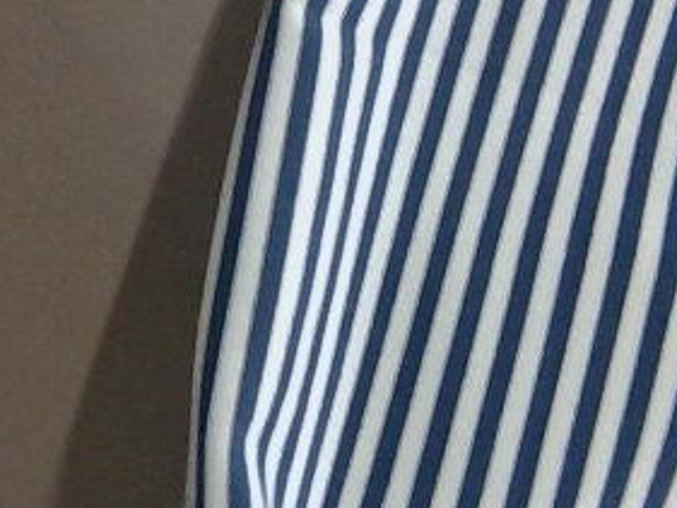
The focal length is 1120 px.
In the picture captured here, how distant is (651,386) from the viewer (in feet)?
0.592

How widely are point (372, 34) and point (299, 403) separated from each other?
2.12 inches

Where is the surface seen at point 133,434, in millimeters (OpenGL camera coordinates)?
(-30, -26, -163)

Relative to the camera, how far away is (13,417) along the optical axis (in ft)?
0.522

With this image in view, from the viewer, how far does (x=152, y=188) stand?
0.157 m

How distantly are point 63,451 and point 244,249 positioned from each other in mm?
40

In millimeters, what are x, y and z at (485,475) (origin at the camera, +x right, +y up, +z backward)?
(21, -33, -176)

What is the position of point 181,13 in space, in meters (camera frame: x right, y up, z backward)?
(-0.022, 0.034, -0.154)

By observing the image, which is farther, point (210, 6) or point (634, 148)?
point (634, 148)

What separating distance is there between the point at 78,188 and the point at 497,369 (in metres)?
0.068

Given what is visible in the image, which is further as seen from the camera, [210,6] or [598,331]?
[598,331]

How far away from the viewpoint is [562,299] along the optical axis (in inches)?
6.93

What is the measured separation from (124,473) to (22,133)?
52mm

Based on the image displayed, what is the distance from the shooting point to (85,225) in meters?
0.156

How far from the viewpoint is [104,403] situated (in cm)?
16.2

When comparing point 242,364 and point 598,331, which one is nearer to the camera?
point 242,364

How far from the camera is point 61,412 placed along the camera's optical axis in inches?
6.32

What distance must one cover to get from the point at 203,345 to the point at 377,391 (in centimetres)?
3.0

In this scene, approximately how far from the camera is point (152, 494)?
0.166 meters

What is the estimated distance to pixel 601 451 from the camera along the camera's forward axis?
0.591 ft
